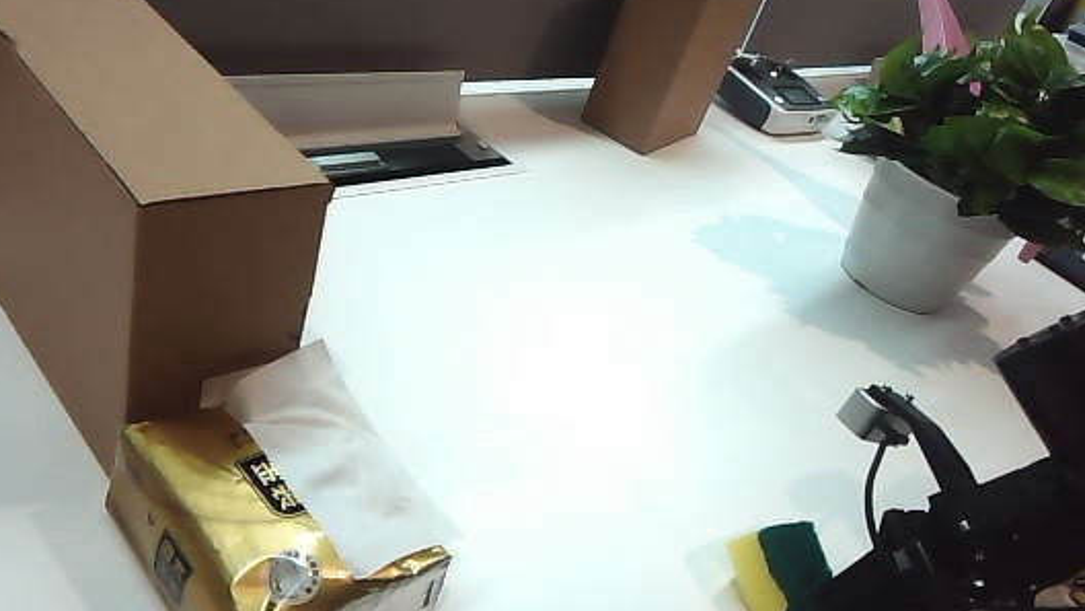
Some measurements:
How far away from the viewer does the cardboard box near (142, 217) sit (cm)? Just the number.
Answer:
37.6
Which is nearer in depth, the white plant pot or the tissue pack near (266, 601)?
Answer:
tissue pack
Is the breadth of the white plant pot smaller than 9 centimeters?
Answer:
no
